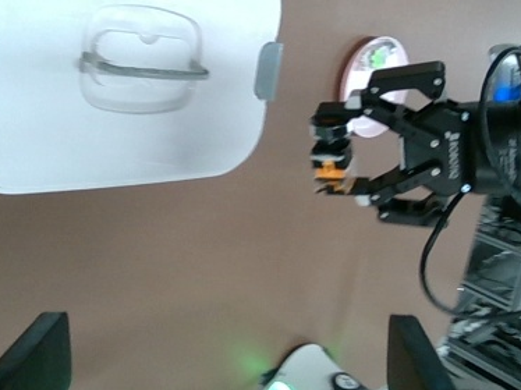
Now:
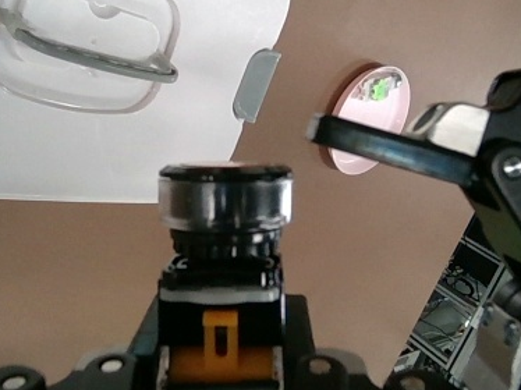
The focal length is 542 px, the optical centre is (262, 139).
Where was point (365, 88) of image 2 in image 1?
[364, 60]
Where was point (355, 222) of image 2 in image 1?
hidden
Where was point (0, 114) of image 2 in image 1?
[95, 125]
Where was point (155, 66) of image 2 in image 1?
[191, 70]
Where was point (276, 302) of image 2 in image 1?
moved
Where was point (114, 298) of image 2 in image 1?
[193, 273]
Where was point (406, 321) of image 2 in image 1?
[455, 266]
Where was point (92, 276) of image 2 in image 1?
[172, 256]
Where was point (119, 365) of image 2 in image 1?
on the gripper
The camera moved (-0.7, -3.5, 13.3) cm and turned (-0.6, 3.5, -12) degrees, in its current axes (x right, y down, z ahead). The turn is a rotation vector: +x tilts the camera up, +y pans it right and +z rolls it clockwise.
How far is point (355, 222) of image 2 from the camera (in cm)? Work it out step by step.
Match in image 1: hidden, so can't triangulate
Depth: about 96.8 cm
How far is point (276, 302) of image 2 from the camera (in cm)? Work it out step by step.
Match in image 1: it moved, so can't triangulate
Depth: about 13.1 cm
